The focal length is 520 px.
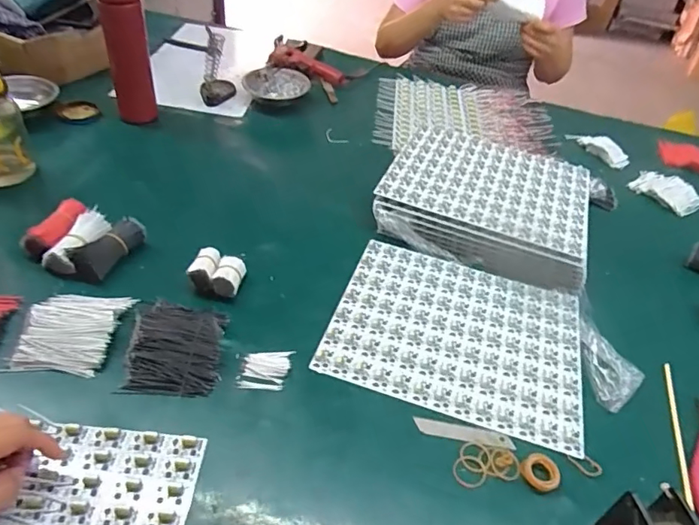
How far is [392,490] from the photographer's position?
18.73 inches

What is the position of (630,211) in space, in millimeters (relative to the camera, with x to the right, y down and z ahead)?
(470, -85, 864)

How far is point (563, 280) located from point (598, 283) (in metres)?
0.058

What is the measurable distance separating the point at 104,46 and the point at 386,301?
754 mm

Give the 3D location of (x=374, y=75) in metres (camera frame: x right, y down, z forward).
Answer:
(0.055, -0.406, 1.120)

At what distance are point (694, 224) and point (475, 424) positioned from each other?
594 mm

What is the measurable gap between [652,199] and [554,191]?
24.7 cm

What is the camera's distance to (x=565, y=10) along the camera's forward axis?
1.212 meters

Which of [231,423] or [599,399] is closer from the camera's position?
[231,423]

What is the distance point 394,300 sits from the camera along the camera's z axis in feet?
2.143

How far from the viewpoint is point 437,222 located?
720 mm

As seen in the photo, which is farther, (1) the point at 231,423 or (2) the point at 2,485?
(1) the point at 231,423

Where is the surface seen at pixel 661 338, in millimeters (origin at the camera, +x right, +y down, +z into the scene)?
(390, 94, 644)

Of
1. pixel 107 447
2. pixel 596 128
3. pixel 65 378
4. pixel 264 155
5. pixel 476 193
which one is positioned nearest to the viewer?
pixel 107 447

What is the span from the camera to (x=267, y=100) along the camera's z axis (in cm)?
97.8

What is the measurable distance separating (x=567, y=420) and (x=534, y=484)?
88 millimetres

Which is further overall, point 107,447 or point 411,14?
point 411,14

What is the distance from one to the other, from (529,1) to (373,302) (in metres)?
0.746

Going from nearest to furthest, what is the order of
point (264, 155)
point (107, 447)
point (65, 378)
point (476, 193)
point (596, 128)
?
1. point (107, 447)
2. point (65, 378)
3. point (476, 193)
4. point (264, 155)
5. point (596, 128)

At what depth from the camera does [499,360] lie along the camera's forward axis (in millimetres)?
597

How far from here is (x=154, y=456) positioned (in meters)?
0.462

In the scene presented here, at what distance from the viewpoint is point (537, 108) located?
1072mm

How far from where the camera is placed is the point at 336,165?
87.2cm
